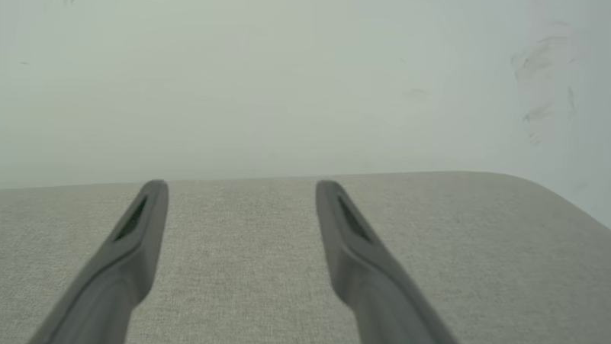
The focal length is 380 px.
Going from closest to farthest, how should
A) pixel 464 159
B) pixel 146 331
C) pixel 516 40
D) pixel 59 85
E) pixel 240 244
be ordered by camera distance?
pixel 146 331, pixel 240 244, pixel 59 85, pixel 516 40, pixel 464 159

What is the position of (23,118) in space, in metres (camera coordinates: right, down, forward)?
(-0.509, -0.098, 0.593)

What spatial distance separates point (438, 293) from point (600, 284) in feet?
0.456

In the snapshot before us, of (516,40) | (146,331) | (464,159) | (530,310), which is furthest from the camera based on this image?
(464,159)

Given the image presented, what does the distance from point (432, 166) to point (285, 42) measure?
0.341 m

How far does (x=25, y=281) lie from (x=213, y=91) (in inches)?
16.19

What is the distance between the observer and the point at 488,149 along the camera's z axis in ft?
2.331

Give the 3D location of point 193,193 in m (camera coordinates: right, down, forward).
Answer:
(-0.142, 0.027, 0.458)

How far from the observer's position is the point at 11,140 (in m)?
0.607

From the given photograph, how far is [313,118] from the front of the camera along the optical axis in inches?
25.70

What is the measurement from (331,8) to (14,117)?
1.914ft

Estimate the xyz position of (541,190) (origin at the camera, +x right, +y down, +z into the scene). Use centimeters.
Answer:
(28.5, 2.2, 50.9)

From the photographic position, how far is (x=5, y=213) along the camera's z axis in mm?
398

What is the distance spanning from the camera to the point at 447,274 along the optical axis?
335 mm

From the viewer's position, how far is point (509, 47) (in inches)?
25.34

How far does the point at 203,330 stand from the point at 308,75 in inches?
18.16

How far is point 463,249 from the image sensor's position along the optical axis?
0.368 m

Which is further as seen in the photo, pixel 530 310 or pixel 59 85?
pixel 59 85

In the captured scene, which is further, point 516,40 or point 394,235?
point 516,40

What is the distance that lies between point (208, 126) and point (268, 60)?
15.2 cm

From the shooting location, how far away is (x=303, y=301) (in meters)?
0.292

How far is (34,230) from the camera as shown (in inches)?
14.22

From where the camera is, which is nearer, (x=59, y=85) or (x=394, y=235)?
(x=394, y=235)
